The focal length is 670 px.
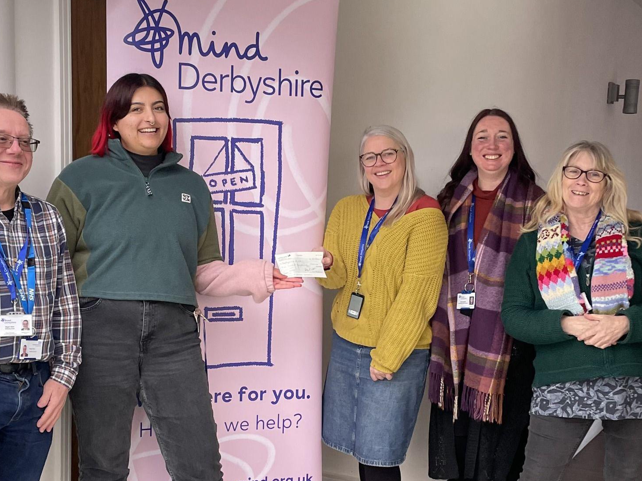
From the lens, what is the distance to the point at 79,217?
1.96 m

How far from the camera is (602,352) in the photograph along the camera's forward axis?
2.08 m

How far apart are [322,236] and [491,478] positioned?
110 cm

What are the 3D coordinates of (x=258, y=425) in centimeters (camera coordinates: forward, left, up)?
(254, 24, -70)

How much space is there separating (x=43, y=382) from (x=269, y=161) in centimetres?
111

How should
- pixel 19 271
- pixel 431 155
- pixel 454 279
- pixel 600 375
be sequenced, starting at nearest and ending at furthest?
pixel 19 271 < pixel 600 375 < pixel 454 279 < pixel 431 155

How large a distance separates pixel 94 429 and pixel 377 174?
1.25 metres

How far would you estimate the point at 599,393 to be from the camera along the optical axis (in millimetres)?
2083

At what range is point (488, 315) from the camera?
2.39 meters

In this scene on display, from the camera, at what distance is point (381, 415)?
234cm

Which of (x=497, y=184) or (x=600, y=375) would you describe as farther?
(x=497, y=184)

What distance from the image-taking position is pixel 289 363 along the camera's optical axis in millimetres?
2563

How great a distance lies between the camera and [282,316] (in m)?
2.55

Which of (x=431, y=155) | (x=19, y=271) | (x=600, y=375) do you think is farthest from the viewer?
(x=431, y=155)

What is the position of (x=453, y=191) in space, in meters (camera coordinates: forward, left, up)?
(2.60, -0.51, 0.19)

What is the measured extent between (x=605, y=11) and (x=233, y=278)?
3.11m

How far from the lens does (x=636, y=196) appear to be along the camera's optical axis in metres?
5.05

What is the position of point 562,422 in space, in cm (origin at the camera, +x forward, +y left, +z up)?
(215, -77, -58)

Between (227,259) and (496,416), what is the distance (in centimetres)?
113

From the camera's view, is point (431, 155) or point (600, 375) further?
point (431, 155)

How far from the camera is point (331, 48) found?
2571 millimetres

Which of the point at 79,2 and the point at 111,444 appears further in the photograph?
the point at 79,2

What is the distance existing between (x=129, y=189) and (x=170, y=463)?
35.4 inches
